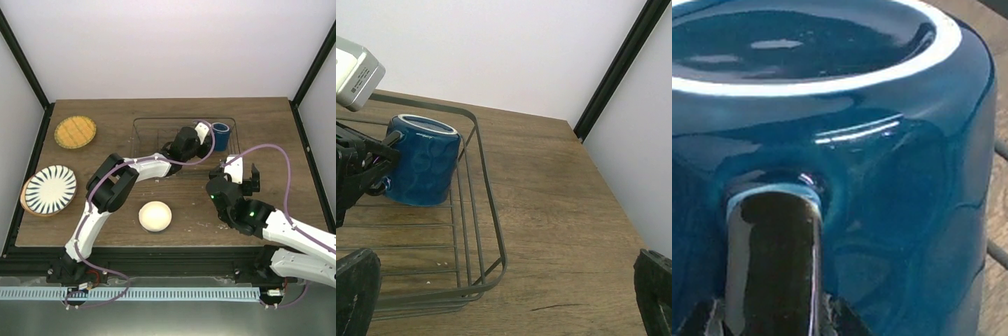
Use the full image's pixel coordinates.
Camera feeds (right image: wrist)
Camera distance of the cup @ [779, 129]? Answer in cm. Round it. 9 centimetres.
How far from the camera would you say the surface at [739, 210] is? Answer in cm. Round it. 8 centimetres.
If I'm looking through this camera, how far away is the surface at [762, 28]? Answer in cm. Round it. 12 centimetres.
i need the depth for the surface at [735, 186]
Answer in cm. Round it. 8 centimetres.
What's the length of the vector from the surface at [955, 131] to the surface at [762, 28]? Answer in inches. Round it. 2 inches.
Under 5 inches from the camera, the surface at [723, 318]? Yep.
